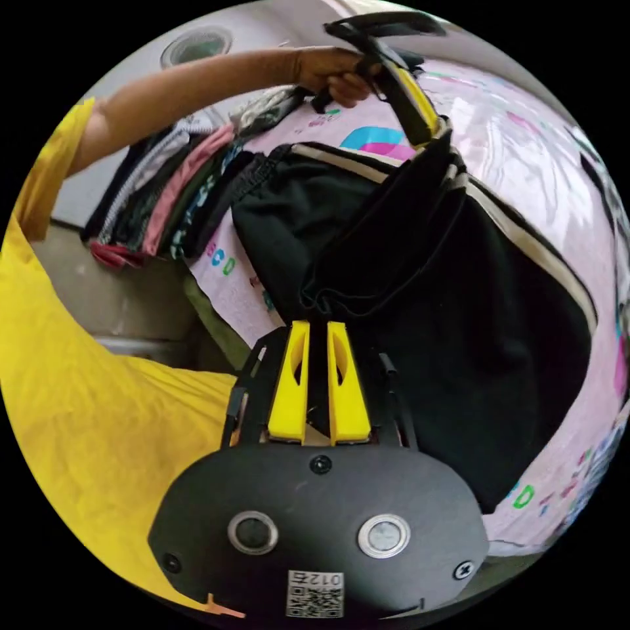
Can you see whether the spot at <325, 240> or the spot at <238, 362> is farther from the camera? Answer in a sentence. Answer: The spot at <238, 362> is farther.
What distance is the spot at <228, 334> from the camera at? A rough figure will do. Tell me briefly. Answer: Estimated at 301mm.
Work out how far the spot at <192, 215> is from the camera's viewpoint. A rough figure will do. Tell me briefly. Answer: Estimated at 318mm.
